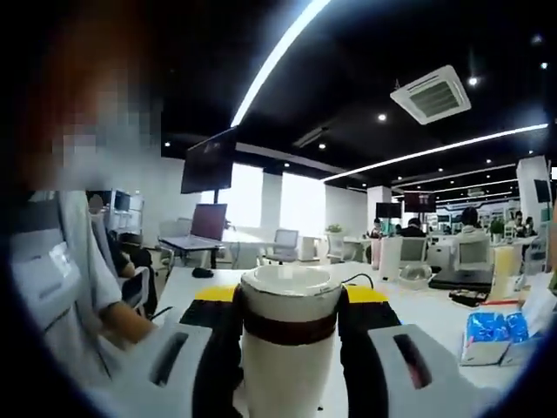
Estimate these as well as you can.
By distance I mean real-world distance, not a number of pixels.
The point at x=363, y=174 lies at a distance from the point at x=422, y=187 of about 2262 mm.
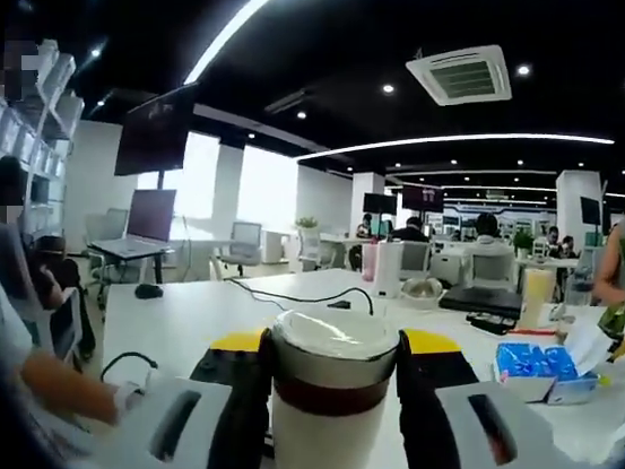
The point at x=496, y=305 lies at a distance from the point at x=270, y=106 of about 4183 mm.
